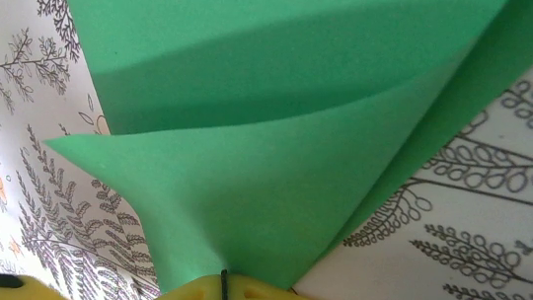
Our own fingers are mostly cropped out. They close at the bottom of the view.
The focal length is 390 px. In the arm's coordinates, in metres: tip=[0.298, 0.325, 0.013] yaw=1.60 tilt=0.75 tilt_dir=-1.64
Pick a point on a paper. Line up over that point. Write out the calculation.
Paper: pixel (296, 176)
Going straight down, the gripper lands at: (230, 288)
Offset right in the image ≈ 0.019 m
Offset up in the image ≈ 0.037 m
Image right, in the arm's axes = (cos(yaw), sin(yaw)) = (cos(1.60), sin(1.60)) = (-0.029, 1.000)
Image up, in the arm's axes = (-sin(yaw), cos(yaw)) = (-1.000, -0.029)
Move = offset right * image right + offset up * image up = 0.019 * (-0.029, 1.000) + 0.037 * (-1.000, -0.029) = (-0.038, 0.018) m
Goal = tip + move = (0.298, 0.325) + (-0.038, 0.018) = (0.260, 0.343) m
Distance to move = sqrt((-0.038)^2 + 0.018^2) = 0.042 m
Already lined up (within 0.02 m)? 0.042 >= 0.02, so no
